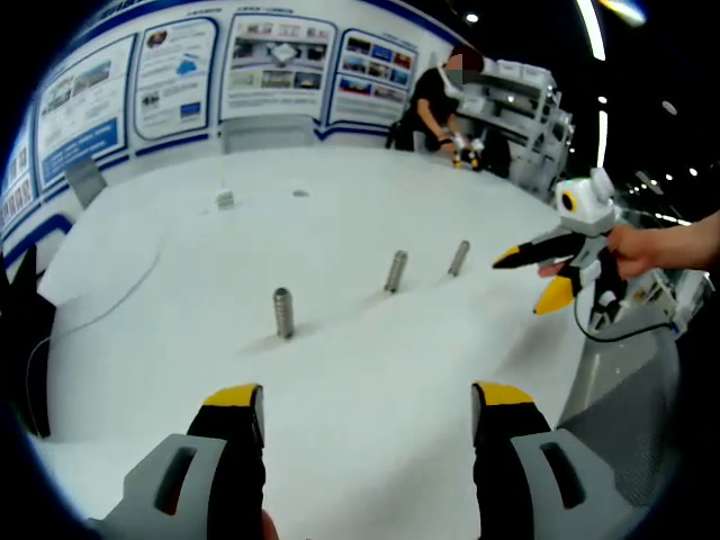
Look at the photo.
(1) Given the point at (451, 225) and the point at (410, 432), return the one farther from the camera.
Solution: The point at (451, 225), I'd say.
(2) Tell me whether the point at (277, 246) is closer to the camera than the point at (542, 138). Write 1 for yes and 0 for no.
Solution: 1
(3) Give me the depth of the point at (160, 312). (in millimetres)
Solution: Roughly 198 millimeters.
